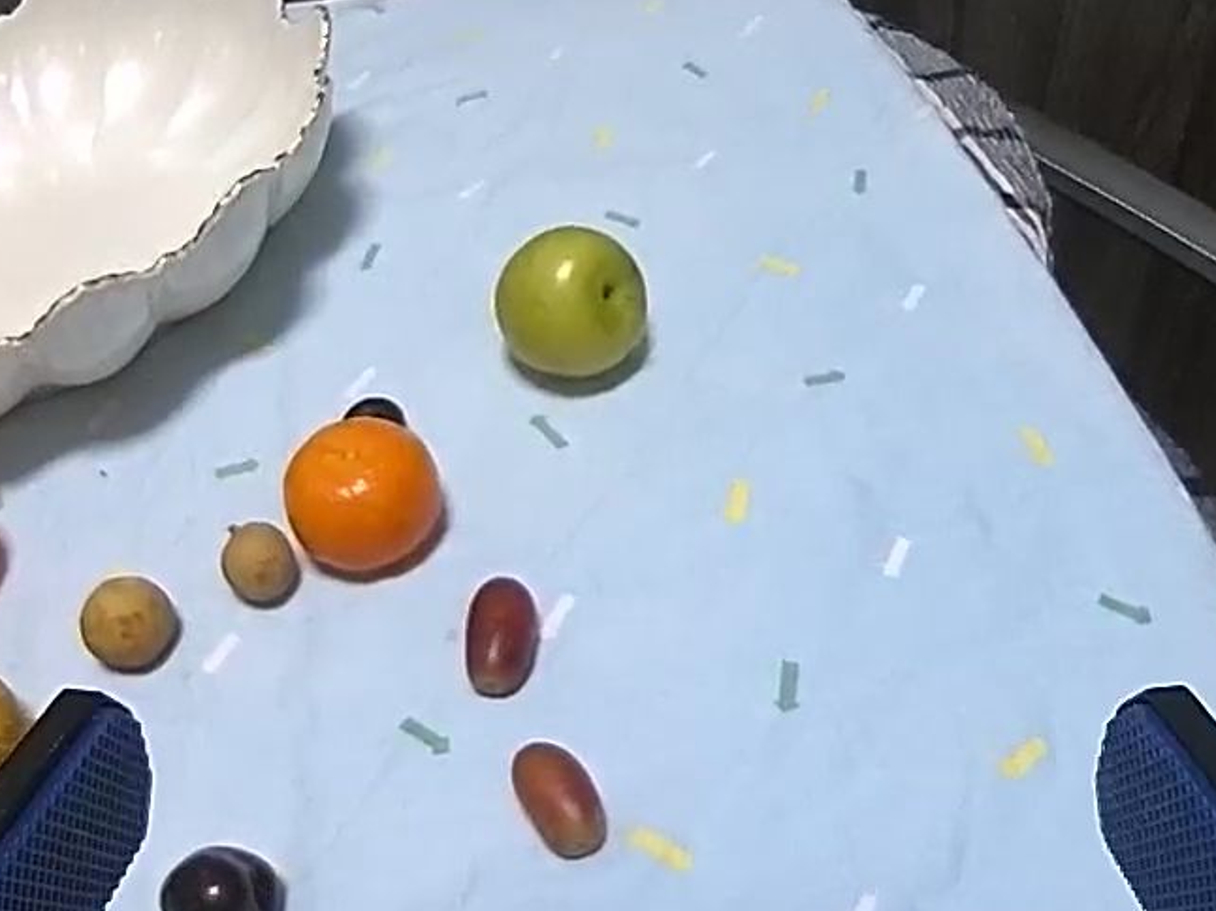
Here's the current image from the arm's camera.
Q1. Seen from the camera, which is farther off, the apple at pixel [567, 298] or the small round tan fruit at pixel [128, 622]?
A1. the apple

Q2. What gripper opening do I need for the apple at pixel [567, 298], in millimeters?
A2. 48 millimeters

Q3. Estimate how far from the lens the small reddish-brown oval fruit at pixel [505, 629] is. Answer in millimeters.
A3. 294 millimeters

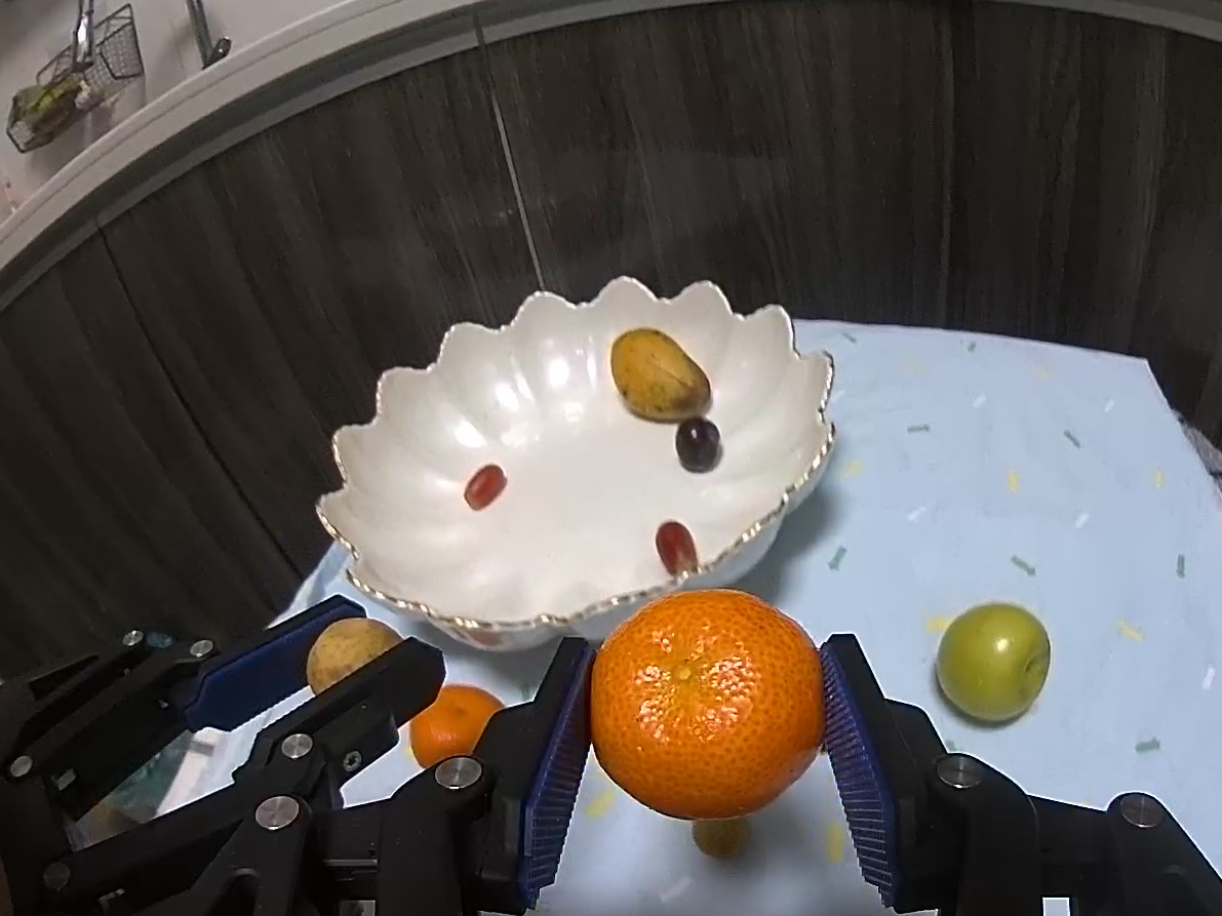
Q4. Seen from the camera, which is farther off, the yellow-green fruit at pixel [995, 647] or the tangerine at pixel [705, 688]?
A4. the yellow-green fruit

Q5. What gripper opening do I need for the tangerine at pixel [705, 688], in millimeters?
A5. 40 millimeters

